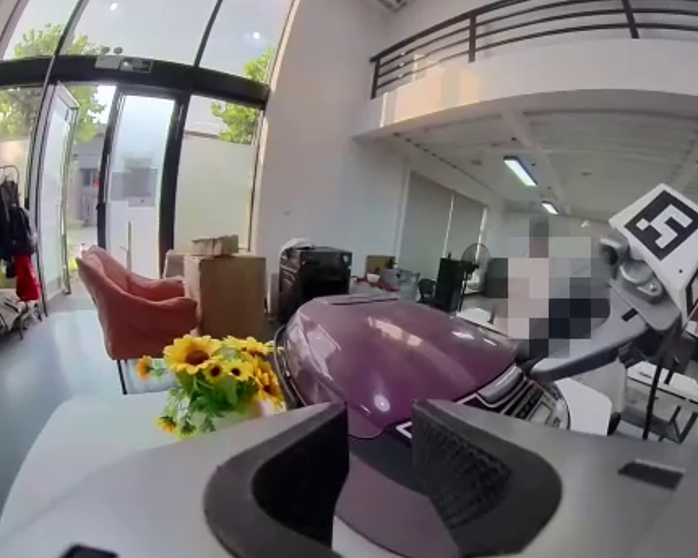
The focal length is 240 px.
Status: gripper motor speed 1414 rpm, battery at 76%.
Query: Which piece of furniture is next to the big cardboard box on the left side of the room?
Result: A pinkish-red armchair
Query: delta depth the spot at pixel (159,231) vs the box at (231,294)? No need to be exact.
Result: 0.6 m
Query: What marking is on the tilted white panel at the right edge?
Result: It has a black square with a blocky white pattern inside it.
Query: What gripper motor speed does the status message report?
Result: The gripper motor speed is 1414 rpm.
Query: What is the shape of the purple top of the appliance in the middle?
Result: Rounded and gently domed
